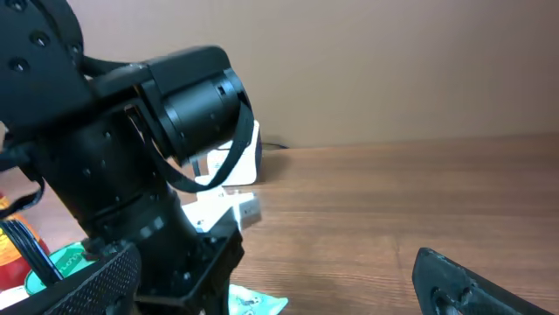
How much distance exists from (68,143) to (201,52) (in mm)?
84

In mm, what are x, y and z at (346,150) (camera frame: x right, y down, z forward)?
(146, -13, 598)

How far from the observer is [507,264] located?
0.29 m

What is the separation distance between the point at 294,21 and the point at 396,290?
1.523 ft

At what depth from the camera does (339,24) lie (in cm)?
51.7

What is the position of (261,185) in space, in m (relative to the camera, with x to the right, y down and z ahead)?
(-0.028, 0.052, 0.513)

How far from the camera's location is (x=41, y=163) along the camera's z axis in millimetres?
134

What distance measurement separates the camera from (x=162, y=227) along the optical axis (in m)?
0.17

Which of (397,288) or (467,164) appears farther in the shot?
(467,164)

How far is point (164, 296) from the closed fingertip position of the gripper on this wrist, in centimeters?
9.9

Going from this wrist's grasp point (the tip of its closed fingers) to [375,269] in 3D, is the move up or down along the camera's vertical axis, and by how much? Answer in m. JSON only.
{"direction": "down", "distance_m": 0.090}

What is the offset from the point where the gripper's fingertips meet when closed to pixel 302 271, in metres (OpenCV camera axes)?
(0.030, 0.097, 0.229)

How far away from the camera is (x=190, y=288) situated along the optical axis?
0.16 meters

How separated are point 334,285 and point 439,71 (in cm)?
44.5

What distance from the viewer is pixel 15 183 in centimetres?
68.0

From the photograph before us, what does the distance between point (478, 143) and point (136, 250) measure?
2.076 feet

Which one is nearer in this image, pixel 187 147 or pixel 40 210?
pixel 187 147

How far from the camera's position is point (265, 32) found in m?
0.54

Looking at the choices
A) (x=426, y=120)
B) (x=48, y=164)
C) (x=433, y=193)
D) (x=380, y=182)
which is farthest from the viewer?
(x=426, y=120)

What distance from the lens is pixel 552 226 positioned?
1.092 ft

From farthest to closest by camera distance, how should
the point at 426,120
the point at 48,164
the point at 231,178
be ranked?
the point at 426,120 > the point at 231,178 > the point at 48,164

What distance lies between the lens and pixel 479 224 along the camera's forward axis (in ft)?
1.15

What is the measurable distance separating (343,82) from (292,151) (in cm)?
18.0

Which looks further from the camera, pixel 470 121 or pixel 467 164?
pixel 470 121

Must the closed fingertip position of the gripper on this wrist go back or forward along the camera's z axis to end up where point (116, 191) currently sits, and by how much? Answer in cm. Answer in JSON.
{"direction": "forward", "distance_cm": 5.3}

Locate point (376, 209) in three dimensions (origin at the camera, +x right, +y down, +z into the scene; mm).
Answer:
(142, 76, 406)

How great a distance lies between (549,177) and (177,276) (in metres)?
0.53
